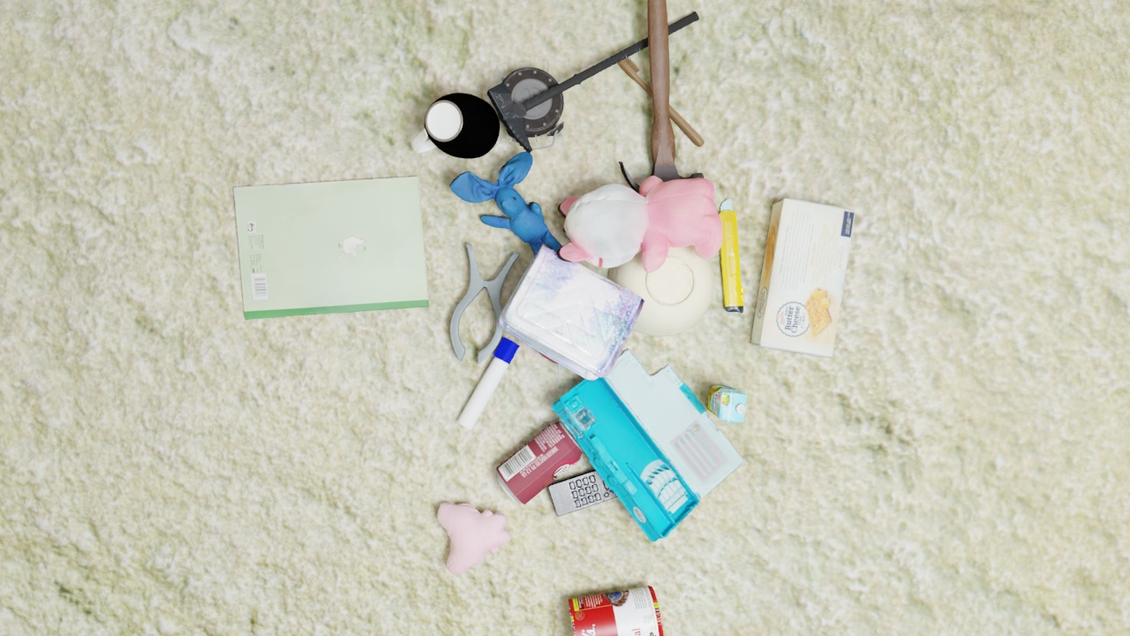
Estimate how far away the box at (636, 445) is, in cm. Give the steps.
Endpoints: (579, 382), (682, 520)
Physical size ≈ 23.6 cm
Size in pixels = √((682 − 579)² + (520 − 382)²) = 172 px
Focal length ≈ 810 px
Distance from the camera = focal length × physical size ÷ size in pixels = 810 × 23.6 ÷ 172 = 111.1 cm
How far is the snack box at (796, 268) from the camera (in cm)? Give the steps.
Endpoints: (814, 202), (789, 351)
Physical size ≈ 21.0 cm
Size in pixels = √((814 − 789)² + (351 − 202)²) = 151 px
Distance from the camera = focal length × physical size ÷ size in pixels = 810 × 21.0 ÷ 151 = 112.6 cm
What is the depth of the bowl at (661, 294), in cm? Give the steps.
Endpoints: (608, 276), (714, 276)
Physical size ≈ 14.4 cm
Size in pixels = 714 − 608 = 106 px
Distance from the camera = focal length × physical size ÷ size in pixels = 810 × 14.4 ÷ 106 = 110.0 cm
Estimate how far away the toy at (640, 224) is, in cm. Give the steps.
Endpoints: (564, 222), (721, 227)
Physical size ≈ 20.6 cm
Size in pixels = √((721 − 564)² + (227 − 222)²) = 157 px
Distance from the camera = focal length × physical size ÷ size in pixels = 810 × 20.6 ÷ 157 = 106.3 cm
